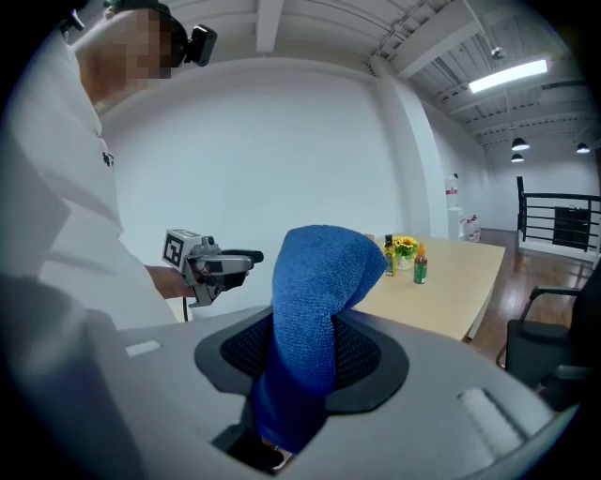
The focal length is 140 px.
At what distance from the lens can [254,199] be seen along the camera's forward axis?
0.939 metres

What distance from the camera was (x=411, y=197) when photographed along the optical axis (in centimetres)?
130.3

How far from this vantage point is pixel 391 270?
0.613m

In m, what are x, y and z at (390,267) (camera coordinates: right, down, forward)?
(0.422, 0.143, 0.612)

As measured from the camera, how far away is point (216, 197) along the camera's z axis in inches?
34.20

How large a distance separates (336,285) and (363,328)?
34 millimetres

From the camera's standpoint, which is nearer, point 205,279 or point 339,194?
point 205,279

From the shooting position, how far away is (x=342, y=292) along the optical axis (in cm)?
9.8

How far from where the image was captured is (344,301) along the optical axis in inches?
3.85

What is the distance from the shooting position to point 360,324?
0.078 m

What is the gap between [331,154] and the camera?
105.8cm

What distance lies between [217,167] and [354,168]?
3.595ft

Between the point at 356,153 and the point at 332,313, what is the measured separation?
139.5 centimetres

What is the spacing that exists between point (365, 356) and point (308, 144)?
4.048ft

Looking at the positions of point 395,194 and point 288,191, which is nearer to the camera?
point 288,191

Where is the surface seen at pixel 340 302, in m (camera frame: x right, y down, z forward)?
(0.028, 0.047, 0.096)

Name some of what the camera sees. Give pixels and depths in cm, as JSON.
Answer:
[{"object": "green bottle", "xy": [419, 266], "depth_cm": 48.9}, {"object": "blue cloth", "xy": [310, 320], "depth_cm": 8.9}, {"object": "dark bottle", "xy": [389, 255], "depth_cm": 60.3}]

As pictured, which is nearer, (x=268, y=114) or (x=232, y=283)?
(x=232, y=283)
